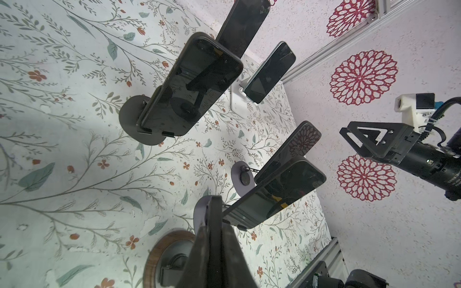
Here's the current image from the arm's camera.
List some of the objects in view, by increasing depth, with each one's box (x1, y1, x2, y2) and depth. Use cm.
1. black smartphone: [141, 32, 243, 137], 17.1 cm
2. black smartphone: [223, 156, 326, 230], 20.3 cm
3. brown round wooden object: [143, 230, 195, 288], 21.7 cm
4. gray phone stand: [119, 85, 166, 145], 26.2 cm
5. black smartphone: [216, 0, 270, 58], 28.9 cm
6. black smartphone: [254, 121, 321, 184], 30.1 cm
7. black smartphone: [243, 41, 296, 103], 40.8 cm
8. white phone stand: [230, 73, 258, 119], 48.6 cm

